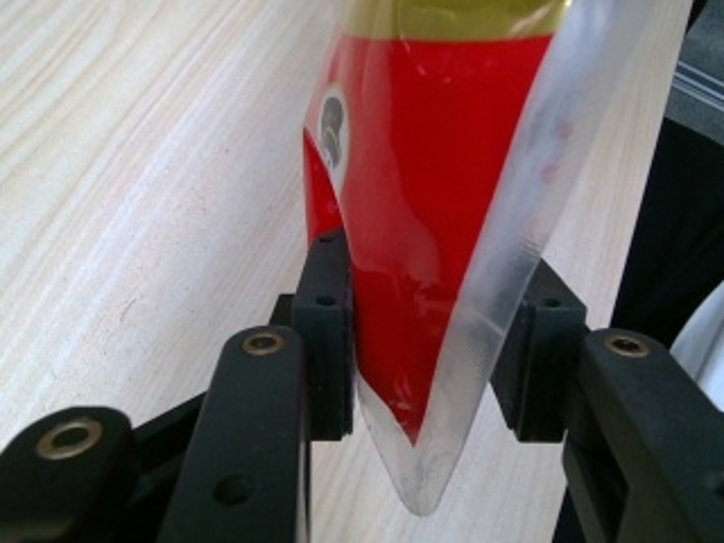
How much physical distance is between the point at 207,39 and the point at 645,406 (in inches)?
9.58

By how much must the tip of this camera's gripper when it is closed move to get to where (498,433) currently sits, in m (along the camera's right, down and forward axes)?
(0.039, 0.056, 0.076)

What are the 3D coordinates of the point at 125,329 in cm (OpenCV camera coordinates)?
(-8.8, 2.1, 18.6)

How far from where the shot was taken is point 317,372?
0.281 ft

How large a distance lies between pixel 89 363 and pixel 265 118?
12.5 centimetres

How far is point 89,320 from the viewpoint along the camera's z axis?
7.31 inches

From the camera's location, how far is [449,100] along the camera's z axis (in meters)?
0.07

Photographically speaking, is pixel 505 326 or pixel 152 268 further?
pixel 152 268

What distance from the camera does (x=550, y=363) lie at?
0.08m

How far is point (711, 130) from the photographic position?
1092mm

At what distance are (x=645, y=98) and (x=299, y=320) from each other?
0.26 meters

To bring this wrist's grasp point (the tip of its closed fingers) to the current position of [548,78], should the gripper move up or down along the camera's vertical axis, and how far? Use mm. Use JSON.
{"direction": "up", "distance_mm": 32}

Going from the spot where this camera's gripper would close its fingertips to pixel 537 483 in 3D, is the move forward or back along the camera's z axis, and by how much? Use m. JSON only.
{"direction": "forward", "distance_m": 0.071}

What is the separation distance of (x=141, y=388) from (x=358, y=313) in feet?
0.41

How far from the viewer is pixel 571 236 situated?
224 mm

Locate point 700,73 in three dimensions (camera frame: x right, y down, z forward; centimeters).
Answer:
(81.6, -47.8, 114.0)

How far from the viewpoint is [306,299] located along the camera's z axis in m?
0.09

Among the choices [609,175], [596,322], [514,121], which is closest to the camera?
[514,121]

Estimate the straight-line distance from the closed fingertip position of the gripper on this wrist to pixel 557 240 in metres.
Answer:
0.14

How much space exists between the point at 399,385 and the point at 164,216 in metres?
0.15

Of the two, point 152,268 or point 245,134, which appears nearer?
point 152,268

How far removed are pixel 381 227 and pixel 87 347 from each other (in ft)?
0.49

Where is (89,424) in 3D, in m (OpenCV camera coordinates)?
(-0.034, 0.019, 0.062)

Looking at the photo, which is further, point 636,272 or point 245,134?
point 636,272

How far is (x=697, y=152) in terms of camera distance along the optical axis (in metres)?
0.35

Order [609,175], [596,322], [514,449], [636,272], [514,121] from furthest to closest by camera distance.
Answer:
1. [636,272]
2. [609,175]
3. [596,322]
4. [514,449]
5. [514,121]

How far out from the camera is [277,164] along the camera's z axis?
0.22 meters
